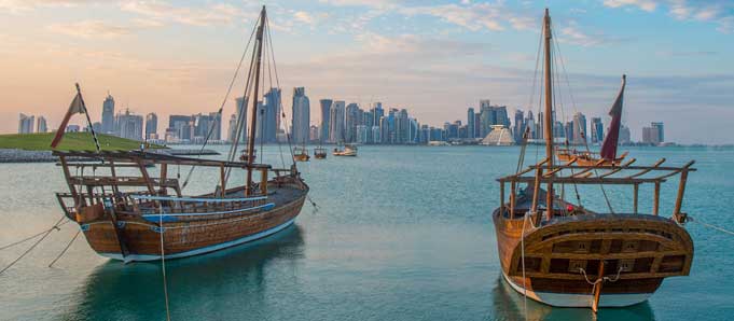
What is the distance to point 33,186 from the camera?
4928 centimetres

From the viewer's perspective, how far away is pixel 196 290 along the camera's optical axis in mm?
17562

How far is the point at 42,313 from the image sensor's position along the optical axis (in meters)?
15.2

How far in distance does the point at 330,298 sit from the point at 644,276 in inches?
377

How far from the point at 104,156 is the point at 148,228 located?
314 cm

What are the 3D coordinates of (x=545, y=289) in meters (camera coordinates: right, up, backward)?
(5.40, -3.89, -15.44)

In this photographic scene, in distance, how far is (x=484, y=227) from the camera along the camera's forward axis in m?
30.4

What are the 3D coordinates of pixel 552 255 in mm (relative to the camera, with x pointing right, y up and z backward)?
(5140, -2645, -14172)

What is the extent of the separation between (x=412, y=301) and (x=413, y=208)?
2229 cm

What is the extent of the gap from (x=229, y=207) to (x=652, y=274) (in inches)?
653

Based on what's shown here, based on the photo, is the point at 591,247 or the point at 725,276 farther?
the point at 725,276

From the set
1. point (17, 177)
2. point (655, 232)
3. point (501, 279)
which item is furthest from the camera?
point (17, 177)

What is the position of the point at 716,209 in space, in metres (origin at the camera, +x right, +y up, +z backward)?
(27.07, -3.80, -39.62)

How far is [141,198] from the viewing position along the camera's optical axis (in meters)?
18.6

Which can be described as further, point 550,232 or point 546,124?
point 546,124

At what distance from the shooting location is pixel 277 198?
30.2 m

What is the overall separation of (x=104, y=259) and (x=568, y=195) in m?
43.7

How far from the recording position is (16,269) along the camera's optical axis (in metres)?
19.6

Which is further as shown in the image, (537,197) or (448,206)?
(448,206)

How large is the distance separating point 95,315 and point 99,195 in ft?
16.7

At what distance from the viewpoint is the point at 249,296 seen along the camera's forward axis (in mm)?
17297

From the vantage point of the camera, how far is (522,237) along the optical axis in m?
13.9

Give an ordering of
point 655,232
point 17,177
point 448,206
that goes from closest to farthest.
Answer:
point 655,232
point 448,206
point 17,177
